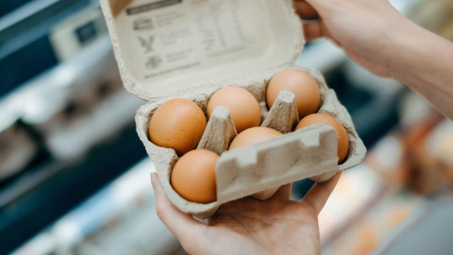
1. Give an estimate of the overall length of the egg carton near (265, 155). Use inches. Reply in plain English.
5.7 inches, roughly.
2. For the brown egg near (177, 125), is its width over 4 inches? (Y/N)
N
